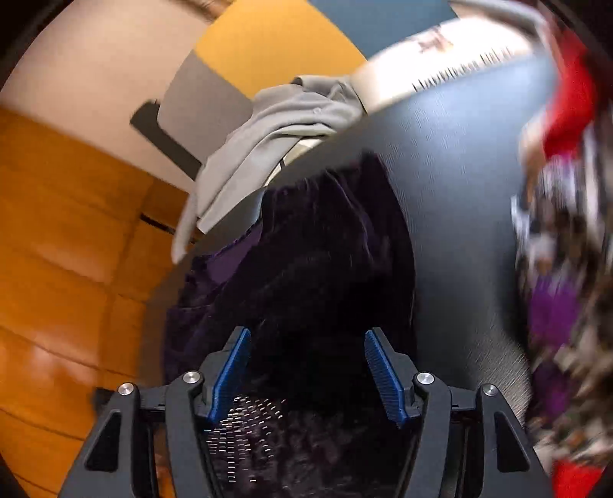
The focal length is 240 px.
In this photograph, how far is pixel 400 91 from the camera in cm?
34.2

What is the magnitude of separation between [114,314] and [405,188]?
3.955 feet

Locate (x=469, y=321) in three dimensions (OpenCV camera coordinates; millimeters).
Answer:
(92, 30, 106)

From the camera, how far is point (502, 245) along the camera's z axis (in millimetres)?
103

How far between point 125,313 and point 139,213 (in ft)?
1.796

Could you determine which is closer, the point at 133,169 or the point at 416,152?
the point at 416,152

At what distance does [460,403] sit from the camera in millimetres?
57

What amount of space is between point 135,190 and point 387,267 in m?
1.438

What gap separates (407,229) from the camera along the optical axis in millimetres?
152

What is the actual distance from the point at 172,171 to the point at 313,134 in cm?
108.0

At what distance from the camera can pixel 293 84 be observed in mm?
515

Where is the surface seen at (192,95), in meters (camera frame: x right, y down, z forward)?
(-0.408, -0.623, 0.612)

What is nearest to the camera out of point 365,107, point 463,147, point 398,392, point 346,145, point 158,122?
point 398,392

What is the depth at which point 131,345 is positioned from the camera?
0.840 metres

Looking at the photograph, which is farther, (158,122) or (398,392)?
(158,122)

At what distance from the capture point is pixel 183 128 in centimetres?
73.4

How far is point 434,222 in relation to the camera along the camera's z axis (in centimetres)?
14.2

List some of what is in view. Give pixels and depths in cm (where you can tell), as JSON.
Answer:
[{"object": "dark grey bench", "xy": [459, 199], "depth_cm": 13.2}, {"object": "wooden floor", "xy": [69, 249]}, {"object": "grey garment", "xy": [276, 134], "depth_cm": 51.2}, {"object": "dark purple velvet garment", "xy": [329, 249]}]
